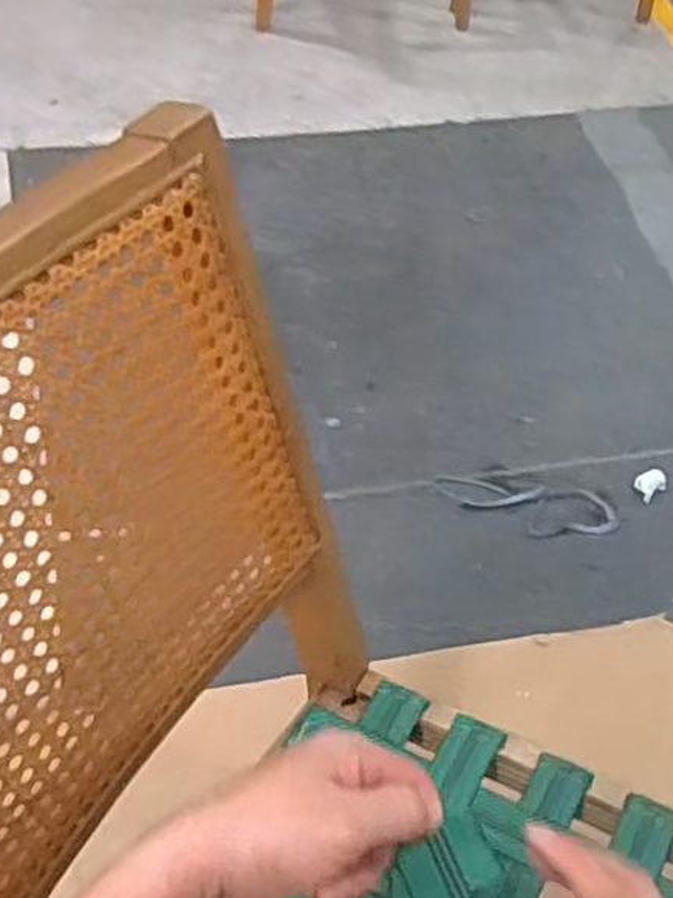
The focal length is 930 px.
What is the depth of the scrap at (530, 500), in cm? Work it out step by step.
Endpoints: (432, 488), (618, 523)
Actual size ≈ 30.1 cm
Size in the image = √((618 − 432)² + (523 − 488)²) = 189 px
Distance from the camera = focal length × actual size / size in the image = 930 × 30.1 / 189 = 148.1 cm
